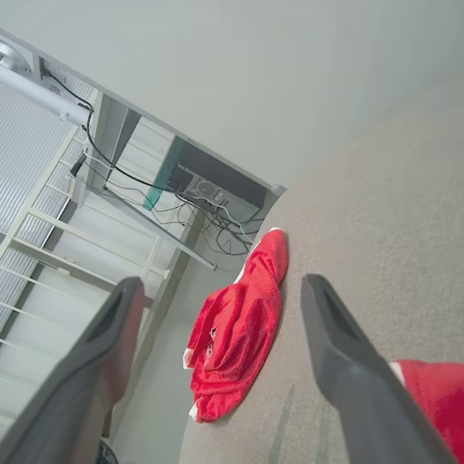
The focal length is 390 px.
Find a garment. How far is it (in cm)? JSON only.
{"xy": [238, 318], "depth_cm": 41.3}
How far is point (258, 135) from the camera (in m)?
0.94
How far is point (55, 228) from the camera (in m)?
2.28
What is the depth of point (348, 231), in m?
0.38
